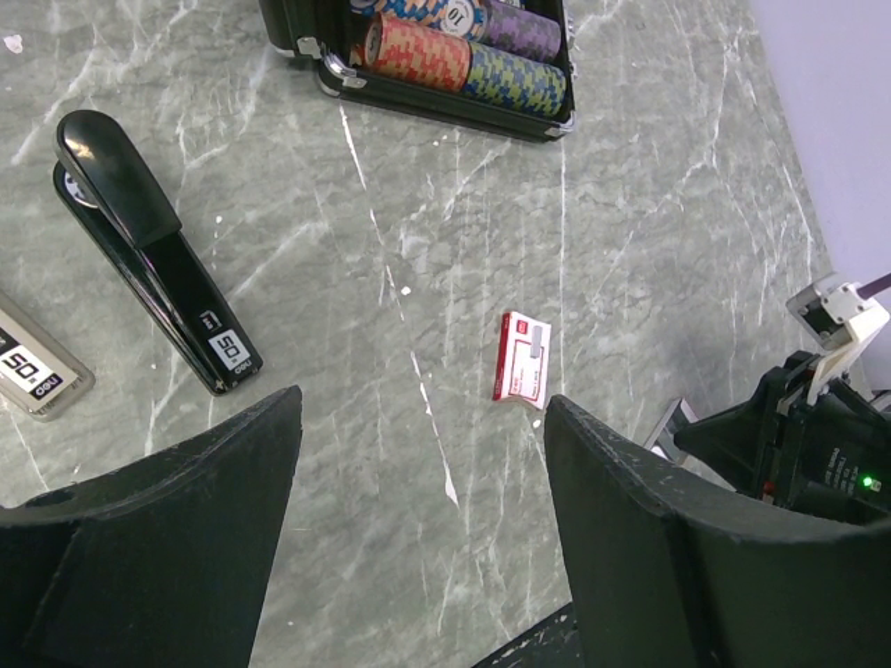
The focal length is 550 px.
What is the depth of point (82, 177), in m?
0.240
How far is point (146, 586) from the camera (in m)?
0.073
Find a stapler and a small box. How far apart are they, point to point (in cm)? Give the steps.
Stapler: pixel (141, 244), depth: about 25.0 cm
Small box: pixel (525, 359), depth: about 40.6 cm
Offset across the image: about 21.0 cm
Depth offset = 40.6 - 25.0 = 15.6 cm
Total distance = sqrt(offset across the image^2 + depth offset^2) = sqrt(21.0^2 + 15.6^2) = 26.2 cm
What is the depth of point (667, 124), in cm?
55.7
